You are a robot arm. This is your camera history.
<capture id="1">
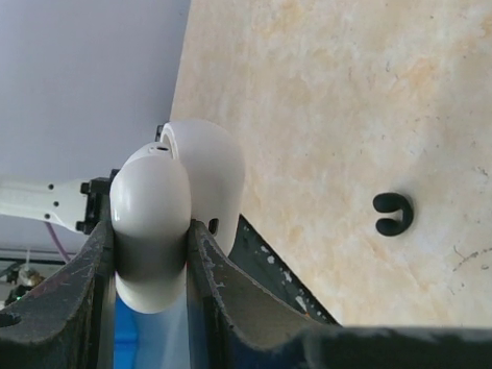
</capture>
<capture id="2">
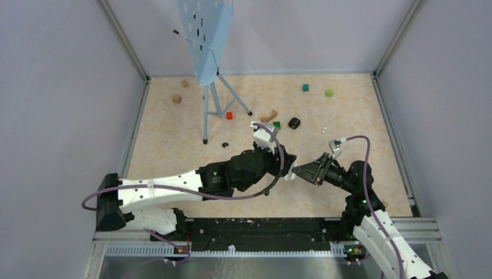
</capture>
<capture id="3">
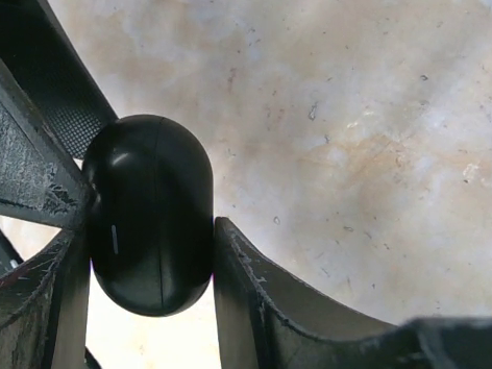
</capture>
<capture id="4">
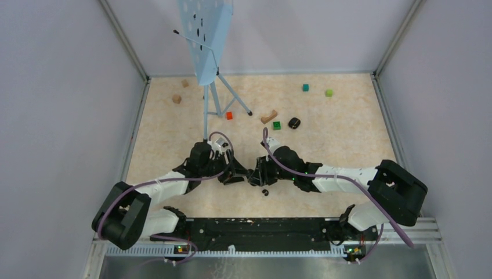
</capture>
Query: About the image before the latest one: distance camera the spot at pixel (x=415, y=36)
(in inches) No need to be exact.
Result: 7 in.
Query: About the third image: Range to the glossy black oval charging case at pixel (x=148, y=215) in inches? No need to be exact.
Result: 5 in.
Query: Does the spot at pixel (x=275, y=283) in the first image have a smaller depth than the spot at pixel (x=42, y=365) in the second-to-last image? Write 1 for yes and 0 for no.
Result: 0
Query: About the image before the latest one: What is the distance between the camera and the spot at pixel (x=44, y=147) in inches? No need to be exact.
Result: 4 in.
